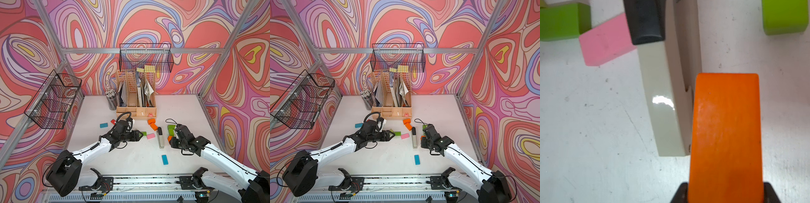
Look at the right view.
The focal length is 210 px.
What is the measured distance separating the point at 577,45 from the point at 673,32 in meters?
0.141

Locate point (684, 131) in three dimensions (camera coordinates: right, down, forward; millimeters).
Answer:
(9, 20, 167)

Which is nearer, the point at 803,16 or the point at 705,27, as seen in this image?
the point at 803,16

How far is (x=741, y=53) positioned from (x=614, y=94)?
0.135m

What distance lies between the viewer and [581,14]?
0.761 feet

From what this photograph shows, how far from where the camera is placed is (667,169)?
0.215m

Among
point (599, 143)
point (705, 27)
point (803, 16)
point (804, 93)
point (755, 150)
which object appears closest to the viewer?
point (755, 150)

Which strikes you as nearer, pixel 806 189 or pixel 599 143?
pixel 806 189

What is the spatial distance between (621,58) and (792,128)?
0.173 m

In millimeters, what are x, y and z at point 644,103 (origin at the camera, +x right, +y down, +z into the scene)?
(-26, 1, 220)

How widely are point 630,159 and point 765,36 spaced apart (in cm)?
17.0

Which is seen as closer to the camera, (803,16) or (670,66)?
(803,16)

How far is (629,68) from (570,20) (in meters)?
0.073

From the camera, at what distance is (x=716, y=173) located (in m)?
0.090

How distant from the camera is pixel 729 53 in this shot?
0.568 feet

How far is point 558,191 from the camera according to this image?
0.282 m

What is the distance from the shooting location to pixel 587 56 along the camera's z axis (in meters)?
0.229

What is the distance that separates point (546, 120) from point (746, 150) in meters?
0.255

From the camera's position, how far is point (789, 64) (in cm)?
15.1

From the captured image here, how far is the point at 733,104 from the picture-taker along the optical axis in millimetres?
93

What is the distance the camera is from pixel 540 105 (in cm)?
28.5

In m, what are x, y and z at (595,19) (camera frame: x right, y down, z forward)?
(-0.078, -0.080, 0.239)

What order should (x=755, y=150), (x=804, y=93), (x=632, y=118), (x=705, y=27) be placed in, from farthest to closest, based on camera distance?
(x=632, y=118), (x=705, y=27), (x=804, y=93), (x=755, y=150)
